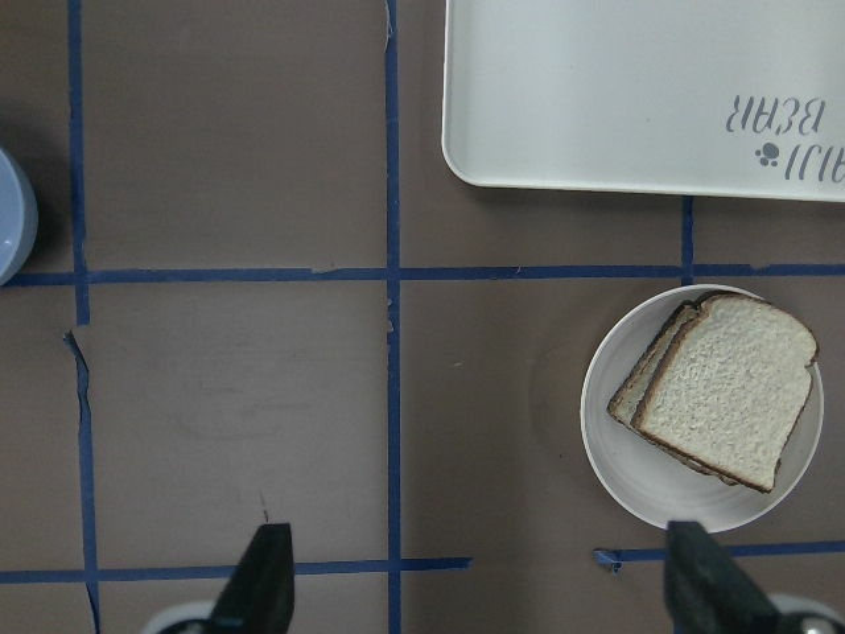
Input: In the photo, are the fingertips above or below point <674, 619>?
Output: Above.
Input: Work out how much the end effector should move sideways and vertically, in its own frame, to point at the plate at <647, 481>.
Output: Right: 16.7 cm, then down: 11.4 cm.
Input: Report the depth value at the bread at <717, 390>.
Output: 47.3 cm.
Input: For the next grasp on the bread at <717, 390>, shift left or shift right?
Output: Right.
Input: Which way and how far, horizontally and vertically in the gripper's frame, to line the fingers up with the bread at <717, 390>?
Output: Right: 21.0 cm, then down: 3.3 cm.
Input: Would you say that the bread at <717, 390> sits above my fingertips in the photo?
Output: Yes.
